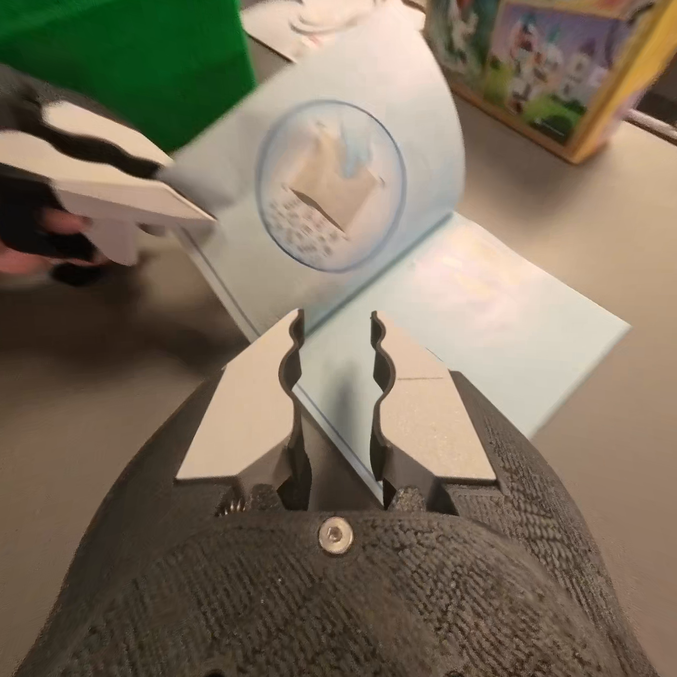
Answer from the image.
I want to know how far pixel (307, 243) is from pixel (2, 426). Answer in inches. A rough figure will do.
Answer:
Around 9in, point to point.
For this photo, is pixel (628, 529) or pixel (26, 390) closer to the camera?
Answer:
Pretty sure it's pixel (628, 529).
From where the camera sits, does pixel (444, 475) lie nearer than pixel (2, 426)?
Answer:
Yes
